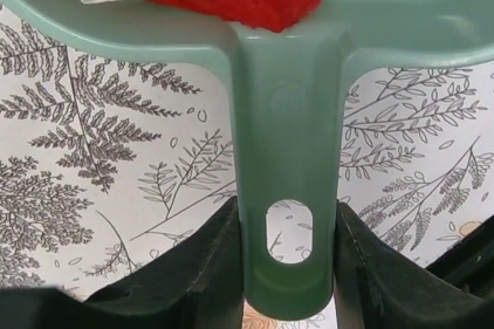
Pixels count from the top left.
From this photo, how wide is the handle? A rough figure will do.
Close to 26 millimeters.
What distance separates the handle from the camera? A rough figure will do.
108 millimeters from the camera.
